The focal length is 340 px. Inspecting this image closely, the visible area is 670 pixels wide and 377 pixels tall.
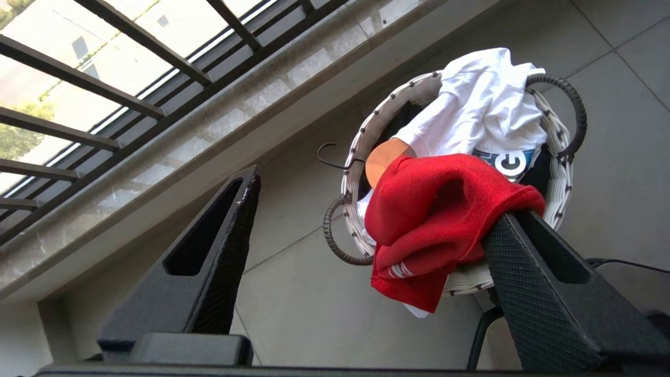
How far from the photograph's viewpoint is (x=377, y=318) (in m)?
0.940

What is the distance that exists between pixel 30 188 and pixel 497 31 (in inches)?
49.79

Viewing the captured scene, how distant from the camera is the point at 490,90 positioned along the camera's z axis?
541 mm

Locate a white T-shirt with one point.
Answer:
(487, 105)

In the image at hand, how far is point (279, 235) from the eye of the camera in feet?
3.375

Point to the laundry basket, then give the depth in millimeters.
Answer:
[555, 173], 547 millimeters

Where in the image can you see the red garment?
(429, 220)

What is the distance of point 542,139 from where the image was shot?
1.742 ft

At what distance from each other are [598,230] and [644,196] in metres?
0.128

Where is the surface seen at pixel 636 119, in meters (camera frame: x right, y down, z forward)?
(0.738, -0.185, 0.818)

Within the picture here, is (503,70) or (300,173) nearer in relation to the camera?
(503,70)

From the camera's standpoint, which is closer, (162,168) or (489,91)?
(489,91)

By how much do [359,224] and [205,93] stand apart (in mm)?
446

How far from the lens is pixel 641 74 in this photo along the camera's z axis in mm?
823

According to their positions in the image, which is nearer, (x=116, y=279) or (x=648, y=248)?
(x=648, y=248)

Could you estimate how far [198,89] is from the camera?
29.06 inches

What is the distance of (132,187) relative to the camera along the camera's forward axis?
32.92 inches

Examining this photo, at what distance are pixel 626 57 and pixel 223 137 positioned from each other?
1.013 meters

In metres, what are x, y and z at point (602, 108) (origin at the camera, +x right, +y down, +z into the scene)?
(0.673, -0.216, 0.839)

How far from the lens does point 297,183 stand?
1.024 m
